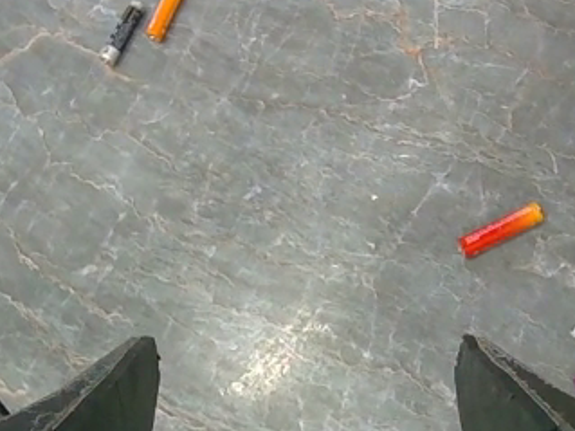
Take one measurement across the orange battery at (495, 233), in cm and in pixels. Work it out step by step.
Physical size ≈ 4.3 cm
Opposite edges: (461, 250), (541, 211)
Size in pixels = √((541 − 461)² + (250 − 211)²) = 89 px
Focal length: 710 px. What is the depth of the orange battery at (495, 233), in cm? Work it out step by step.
Depth = focal length × physical size / size in pixels = 710 × 4.3 / 89 = 34.3 cm
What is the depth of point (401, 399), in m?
0.341
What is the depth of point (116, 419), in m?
0.117
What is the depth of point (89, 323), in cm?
38.6
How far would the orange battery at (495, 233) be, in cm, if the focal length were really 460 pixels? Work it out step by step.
Depth = focal length × physical size / size in pixels = 460 × 4.3 / 89 = 22.2 cm
